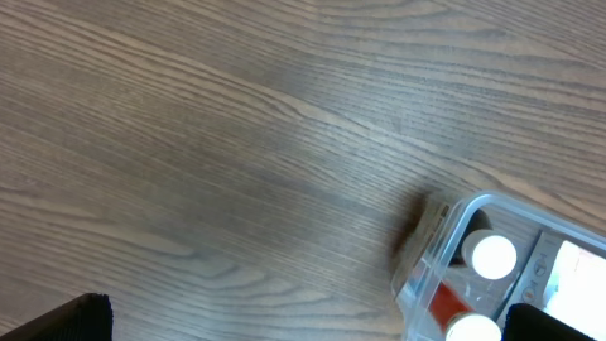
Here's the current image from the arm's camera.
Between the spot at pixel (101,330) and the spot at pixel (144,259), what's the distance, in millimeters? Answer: 305 millimeters
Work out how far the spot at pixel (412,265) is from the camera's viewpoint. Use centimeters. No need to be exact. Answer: 33 centimeters
